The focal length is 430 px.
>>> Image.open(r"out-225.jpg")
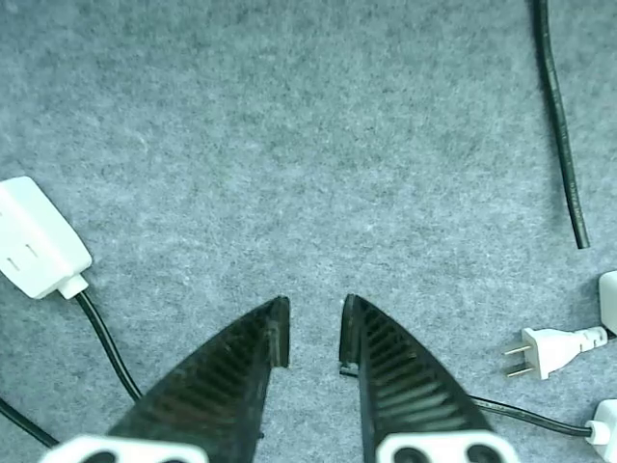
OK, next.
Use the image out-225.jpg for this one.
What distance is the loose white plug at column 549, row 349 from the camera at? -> 20.9 cm
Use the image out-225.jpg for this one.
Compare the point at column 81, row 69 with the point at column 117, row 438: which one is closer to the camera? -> The point at column 117, row 438
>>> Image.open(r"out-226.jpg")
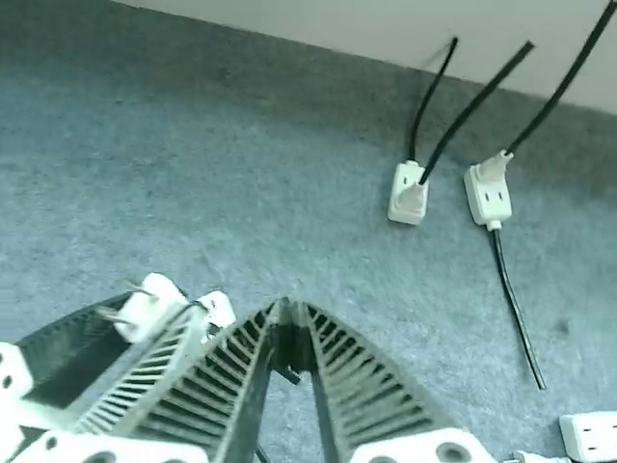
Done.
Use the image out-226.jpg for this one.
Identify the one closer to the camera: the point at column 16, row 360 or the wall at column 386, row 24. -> The point at column 16, row 360
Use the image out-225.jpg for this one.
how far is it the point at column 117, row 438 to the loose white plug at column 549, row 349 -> 19.7 cm
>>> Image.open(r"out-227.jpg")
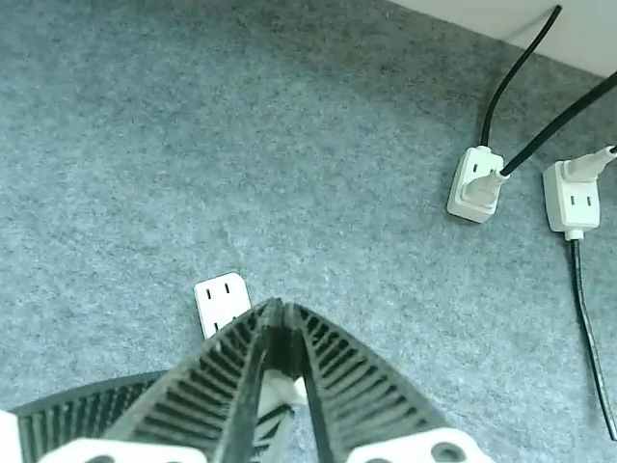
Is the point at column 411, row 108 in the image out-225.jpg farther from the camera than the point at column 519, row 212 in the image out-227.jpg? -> Nope
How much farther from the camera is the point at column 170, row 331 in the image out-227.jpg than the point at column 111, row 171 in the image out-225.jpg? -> 5.8 cm
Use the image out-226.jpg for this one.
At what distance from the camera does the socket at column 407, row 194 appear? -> 36.6 cm
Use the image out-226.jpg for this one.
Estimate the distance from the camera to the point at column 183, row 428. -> 7.9 cm
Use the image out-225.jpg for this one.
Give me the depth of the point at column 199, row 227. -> 20.5 cm
